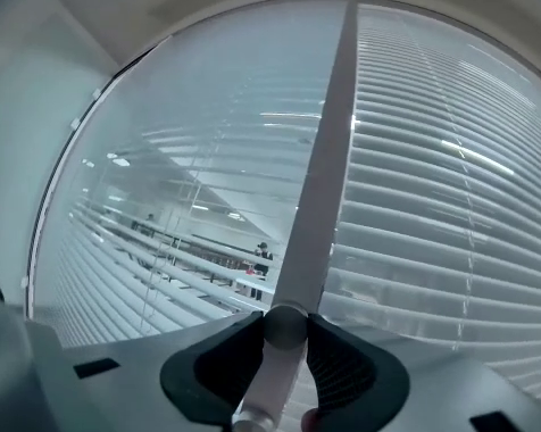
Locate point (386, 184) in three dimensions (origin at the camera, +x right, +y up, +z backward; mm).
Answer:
(104, 30, -135)

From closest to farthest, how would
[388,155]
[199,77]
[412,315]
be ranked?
[412,315] < [388,155] < [199,77]

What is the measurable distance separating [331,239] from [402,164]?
108 millimetres

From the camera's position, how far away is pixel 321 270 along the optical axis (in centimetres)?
11.5

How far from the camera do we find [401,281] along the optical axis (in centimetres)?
10.4

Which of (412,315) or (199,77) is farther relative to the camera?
(199,77)

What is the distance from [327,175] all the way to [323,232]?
0.050m

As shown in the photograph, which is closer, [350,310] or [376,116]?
[350,310]

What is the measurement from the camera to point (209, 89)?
27.2cm

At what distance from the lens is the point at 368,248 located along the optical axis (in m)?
0.120

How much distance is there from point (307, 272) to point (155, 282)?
17.2 cm

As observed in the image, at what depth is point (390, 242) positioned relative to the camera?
117 mm

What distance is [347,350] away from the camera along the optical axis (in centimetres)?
6.1

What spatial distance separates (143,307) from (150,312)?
0.013 m

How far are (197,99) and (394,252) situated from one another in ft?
1.215

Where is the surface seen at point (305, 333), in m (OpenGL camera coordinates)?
(0.022, -0.078, -0.097)

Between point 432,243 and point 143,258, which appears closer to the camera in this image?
point 432,243

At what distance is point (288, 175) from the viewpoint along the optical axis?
17.4 centimetres

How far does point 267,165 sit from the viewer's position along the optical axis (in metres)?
0.187

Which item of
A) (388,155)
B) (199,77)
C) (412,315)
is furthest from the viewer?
(199,77)

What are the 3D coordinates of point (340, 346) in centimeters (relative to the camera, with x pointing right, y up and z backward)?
(3.3, -6.3, -6.6)

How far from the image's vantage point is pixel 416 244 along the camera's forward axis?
11.0 centimetres

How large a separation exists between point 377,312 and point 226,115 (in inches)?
11.64
